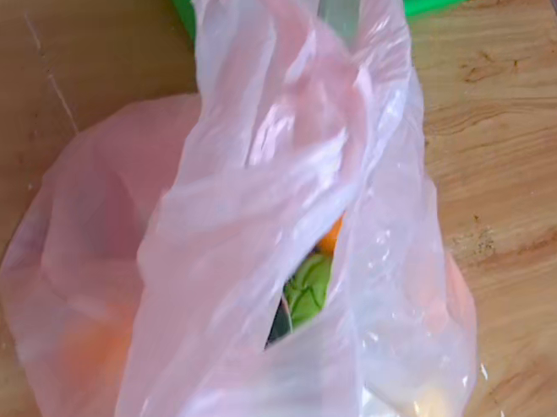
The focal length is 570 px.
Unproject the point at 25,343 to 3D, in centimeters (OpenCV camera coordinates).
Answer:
(-14.4, 7.3, 32.1)

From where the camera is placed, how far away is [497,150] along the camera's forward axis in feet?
1.795

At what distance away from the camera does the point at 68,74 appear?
396mm

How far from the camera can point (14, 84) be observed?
0.378 m

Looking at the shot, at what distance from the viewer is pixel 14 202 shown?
35.4 centimetres

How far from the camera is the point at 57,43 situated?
1.311 feet

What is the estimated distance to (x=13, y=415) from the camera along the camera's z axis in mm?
318

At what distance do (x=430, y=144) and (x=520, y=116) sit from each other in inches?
5.03

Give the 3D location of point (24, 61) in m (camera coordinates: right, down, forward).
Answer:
(-0.171, -0.092, 0.386)

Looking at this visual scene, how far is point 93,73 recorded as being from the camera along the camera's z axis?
1.322 ft

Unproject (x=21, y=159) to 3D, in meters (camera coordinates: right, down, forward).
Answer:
(-0.164, -0.028, 0.365)

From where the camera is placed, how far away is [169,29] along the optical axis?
43.9cm

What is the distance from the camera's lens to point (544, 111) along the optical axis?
594 millimetres
